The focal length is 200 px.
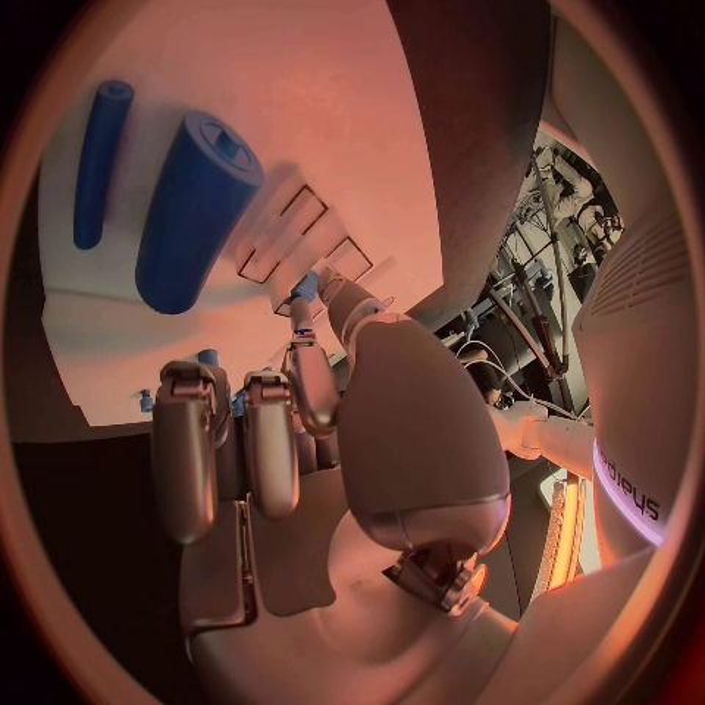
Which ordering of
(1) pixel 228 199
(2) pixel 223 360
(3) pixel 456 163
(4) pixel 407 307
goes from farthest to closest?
(4) pixel 407 307
(2) pixel 223 360
(3) pixel 456 163
(1) pixel 228 199

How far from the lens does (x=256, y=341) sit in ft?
0.610

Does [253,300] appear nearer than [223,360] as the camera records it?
Yes

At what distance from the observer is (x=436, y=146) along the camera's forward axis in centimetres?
9.1

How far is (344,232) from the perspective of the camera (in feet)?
0.336

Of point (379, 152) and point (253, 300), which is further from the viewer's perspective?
point (253, 300)

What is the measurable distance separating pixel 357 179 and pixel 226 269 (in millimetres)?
89

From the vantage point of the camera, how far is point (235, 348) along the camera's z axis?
0.178 meters

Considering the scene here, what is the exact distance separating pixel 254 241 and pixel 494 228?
0.292m

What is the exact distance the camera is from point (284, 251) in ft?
0.341

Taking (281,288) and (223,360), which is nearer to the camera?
(281,288)

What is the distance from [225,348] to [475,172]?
0.256 metres

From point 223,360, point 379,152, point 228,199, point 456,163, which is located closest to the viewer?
point 228,199

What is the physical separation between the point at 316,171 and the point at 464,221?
0.171m

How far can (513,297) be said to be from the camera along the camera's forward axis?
998 millimetres

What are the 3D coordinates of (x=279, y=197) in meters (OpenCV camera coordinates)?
(-0.033, -0.060, 0.081)

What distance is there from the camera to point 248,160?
2.09 inches

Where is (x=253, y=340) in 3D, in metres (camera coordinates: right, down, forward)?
(-0.093, -0.009, 0.182)

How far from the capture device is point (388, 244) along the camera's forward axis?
15.7 centimetres

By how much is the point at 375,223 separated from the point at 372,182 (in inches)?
1.22

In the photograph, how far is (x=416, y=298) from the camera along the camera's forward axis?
29.0 centimetres

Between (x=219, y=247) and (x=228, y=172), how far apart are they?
0.99 inches

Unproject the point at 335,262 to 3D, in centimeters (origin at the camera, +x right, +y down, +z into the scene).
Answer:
(-0.9, -5.3, 14.1)
